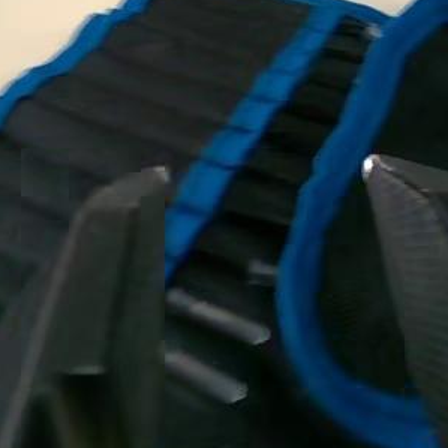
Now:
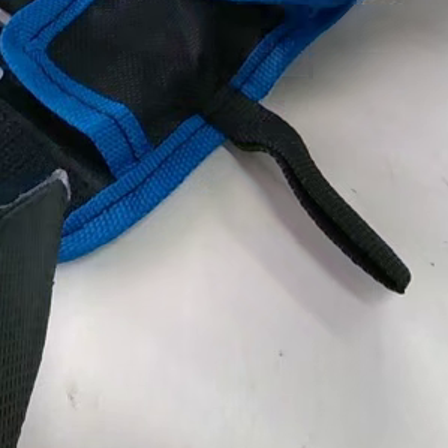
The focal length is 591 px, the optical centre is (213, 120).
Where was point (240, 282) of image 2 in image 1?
out of view
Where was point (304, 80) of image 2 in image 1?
hidden
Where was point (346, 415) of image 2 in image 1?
out of view
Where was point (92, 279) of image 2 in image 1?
out of view
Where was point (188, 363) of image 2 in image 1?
out of view
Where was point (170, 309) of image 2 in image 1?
out of view
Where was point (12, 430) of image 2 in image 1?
on the gripper
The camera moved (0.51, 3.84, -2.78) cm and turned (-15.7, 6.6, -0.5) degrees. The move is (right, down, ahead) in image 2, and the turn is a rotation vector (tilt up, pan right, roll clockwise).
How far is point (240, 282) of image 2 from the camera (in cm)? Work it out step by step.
Match in image 1: out of view, so can't triangulate
Depth: about 13.8 cm
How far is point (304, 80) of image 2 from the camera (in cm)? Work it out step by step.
Match in image 1: hidden, so can't triangulate
Depth: about 17.2 cm
